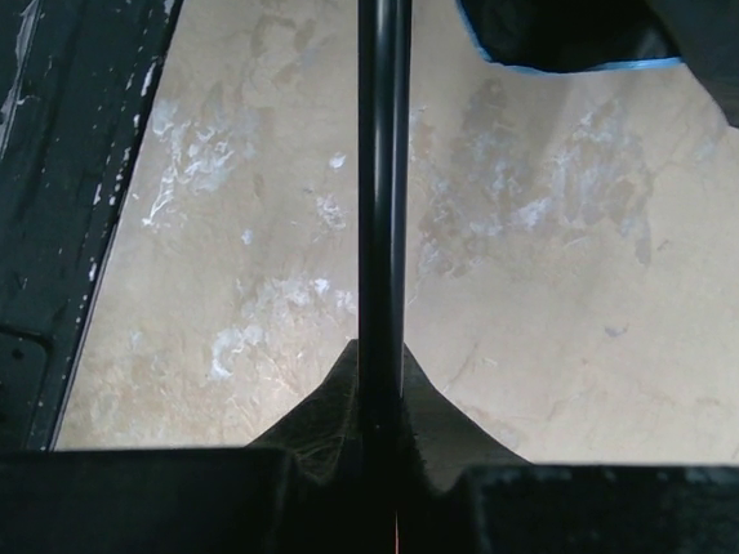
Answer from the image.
Given the spot at [614, 427] and the spot at [143, 182], the farther one from the lens is the spot at [614, 427].
The range from the camera to the spot at [379, 335] is 9.8 centimetres.
The spot at [559, 241] has a depth from the camera of 37.5 centimetres.
